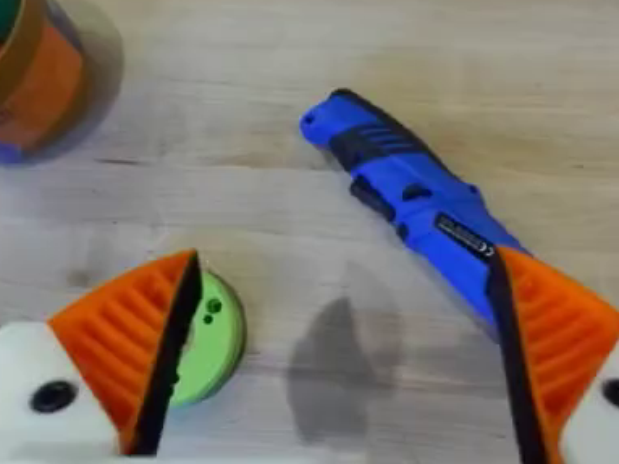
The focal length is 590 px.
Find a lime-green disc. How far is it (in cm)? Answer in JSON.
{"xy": [212, 354], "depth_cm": 35.8}
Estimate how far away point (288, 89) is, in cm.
41.6
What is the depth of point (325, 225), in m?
0.389
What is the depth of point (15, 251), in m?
0.411
